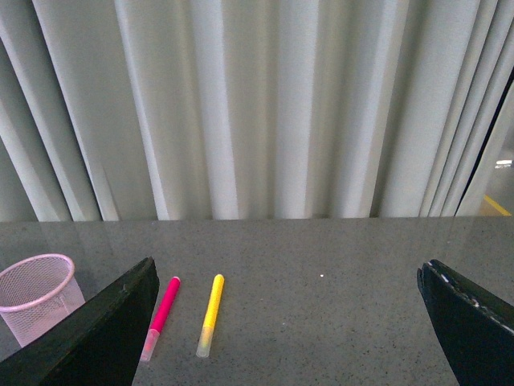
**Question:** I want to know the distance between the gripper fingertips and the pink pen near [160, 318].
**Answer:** 38.3 centimetres

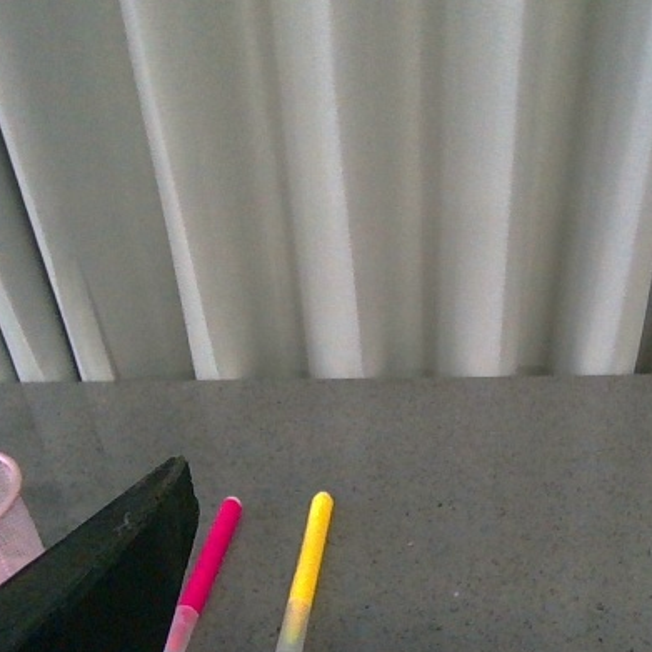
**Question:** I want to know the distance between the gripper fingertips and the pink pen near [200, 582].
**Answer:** 38.3 centimetres

